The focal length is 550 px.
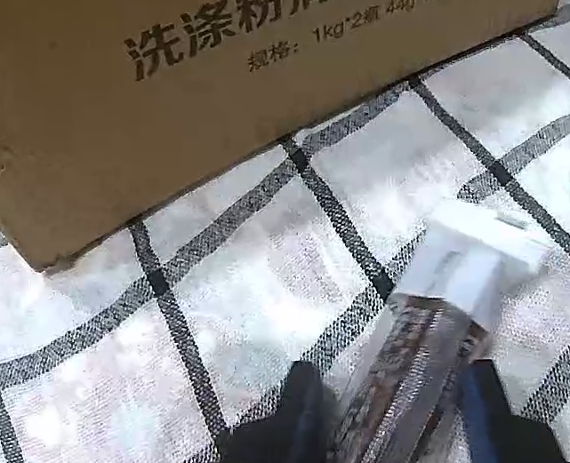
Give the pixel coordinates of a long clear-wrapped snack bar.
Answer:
[397, 416]

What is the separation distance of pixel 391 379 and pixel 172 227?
0.273 feet

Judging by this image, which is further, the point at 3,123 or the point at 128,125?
the point at 128,125

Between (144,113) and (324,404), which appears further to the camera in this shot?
(144,113)

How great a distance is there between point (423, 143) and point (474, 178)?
2.1 cm

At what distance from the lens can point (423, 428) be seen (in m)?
0.108

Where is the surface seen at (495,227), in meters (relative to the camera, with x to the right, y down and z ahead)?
(0.057, -0.001, 0.141)

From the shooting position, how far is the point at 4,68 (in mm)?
107

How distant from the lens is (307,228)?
0.516 ft

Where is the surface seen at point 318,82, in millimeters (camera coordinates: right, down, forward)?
(10, -46, 166)

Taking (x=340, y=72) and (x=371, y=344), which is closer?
(x=371, y=344)

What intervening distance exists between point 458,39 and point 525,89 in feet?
0.102

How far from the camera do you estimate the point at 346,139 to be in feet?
0.579

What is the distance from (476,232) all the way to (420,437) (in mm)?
59

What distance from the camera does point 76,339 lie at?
5.76 inches

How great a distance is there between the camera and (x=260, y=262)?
153 millimetres

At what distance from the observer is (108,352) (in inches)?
5.62

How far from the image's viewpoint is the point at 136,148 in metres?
0.146
